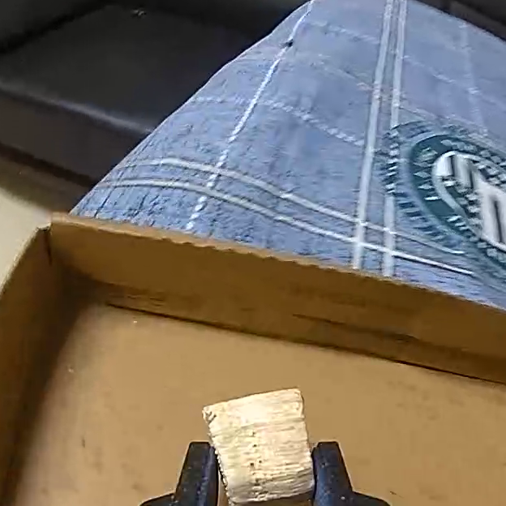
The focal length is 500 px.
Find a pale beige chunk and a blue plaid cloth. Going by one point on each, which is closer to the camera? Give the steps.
Pale beige chunk: pixel (261, 451), depth ≈ 10.9 cm
Blue plaid cloth: pixel (430, 106), depth ≈ 32.2 cm
Compare the depths: 10.9 < 32.2
Answer: pale beige chunk
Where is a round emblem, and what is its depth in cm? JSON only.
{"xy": [490, 207], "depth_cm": 26.9}
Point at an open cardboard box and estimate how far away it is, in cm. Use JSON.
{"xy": [316, 301], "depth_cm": 16.2}
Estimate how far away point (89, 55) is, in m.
0.918
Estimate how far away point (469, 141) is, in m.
0.306
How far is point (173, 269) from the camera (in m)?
0.151
